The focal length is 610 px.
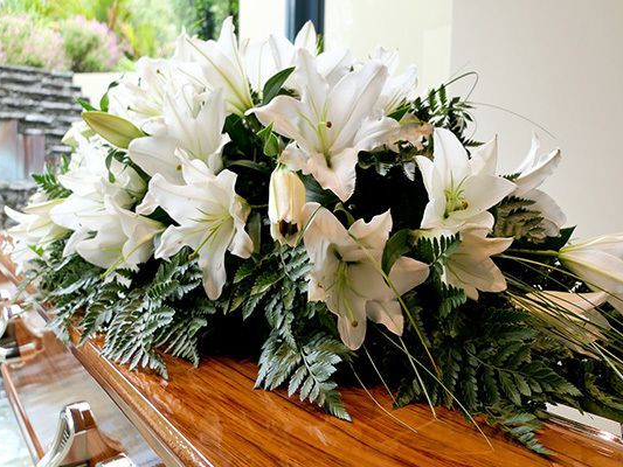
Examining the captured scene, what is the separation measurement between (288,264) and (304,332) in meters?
0.07

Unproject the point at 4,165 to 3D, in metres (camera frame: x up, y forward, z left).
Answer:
(0.28, 2.49, 1.26)

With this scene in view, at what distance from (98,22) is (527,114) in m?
1.92

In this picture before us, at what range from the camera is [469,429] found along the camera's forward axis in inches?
21.0

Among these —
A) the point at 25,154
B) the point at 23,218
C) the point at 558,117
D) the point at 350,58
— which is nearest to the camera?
the point at 350,58

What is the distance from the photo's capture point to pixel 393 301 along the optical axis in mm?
595

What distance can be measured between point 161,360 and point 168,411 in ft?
0.40

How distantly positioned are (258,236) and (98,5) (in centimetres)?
249

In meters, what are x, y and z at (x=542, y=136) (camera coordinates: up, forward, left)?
(0.33, 2.06, -0.77)

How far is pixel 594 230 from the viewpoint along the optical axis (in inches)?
76.8

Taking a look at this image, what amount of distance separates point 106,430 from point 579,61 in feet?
5.86

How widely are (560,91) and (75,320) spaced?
170 cm

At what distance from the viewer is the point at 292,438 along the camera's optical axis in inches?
19.9

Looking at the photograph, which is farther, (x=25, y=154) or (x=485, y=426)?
(x=25, y=154)

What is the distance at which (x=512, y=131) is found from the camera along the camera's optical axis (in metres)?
2.13

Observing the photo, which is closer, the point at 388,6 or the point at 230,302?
the point at 230,302

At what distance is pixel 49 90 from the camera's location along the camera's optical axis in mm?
2613

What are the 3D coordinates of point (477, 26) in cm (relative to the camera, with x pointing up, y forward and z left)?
(74, 219, -59)

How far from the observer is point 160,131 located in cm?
68

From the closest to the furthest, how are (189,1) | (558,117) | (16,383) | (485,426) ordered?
(485,426) → (16,383) → (558,117) → (189,1)

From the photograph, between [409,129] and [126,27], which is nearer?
[409,129]

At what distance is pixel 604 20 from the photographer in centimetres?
186

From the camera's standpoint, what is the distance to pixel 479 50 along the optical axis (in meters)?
2.19
